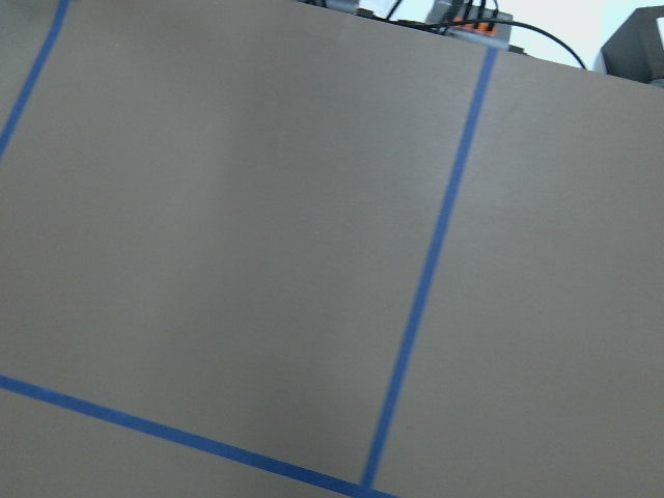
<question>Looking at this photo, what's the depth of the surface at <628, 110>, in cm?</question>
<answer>43.3 cm.</answer>
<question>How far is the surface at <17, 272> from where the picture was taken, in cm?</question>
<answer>40.8 cm.</answer>
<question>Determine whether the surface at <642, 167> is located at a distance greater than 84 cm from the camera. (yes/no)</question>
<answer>No.</answer>
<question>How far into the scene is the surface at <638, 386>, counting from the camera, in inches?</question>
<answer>15.2 in.</answer>
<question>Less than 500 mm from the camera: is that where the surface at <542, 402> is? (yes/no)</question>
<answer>Yes.</answer>
